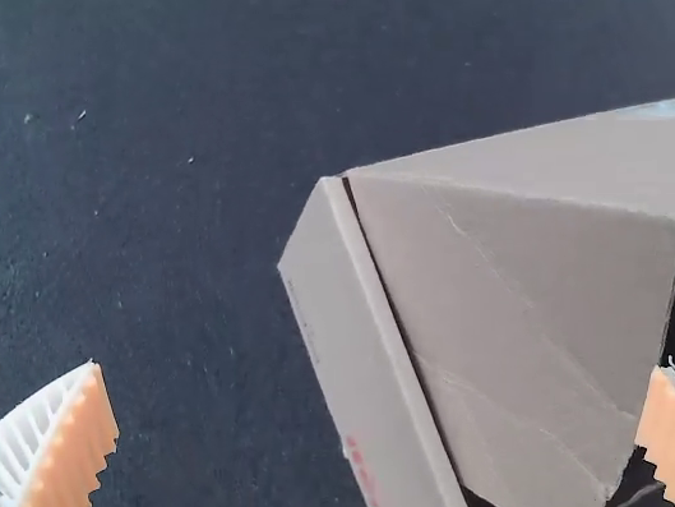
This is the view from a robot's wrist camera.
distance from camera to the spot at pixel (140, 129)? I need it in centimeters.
28.8 centimeters
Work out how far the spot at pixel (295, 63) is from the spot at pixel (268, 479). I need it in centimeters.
18.4 centimeters
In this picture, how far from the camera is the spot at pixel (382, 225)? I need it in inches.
7.6 inches
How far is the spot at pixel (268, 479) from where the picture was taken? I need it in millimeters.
258 millimeters
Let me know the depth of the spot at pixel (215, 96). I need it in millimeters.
301 millimeters
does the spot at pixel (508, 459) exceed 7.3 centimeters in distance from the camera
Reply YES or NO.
YES
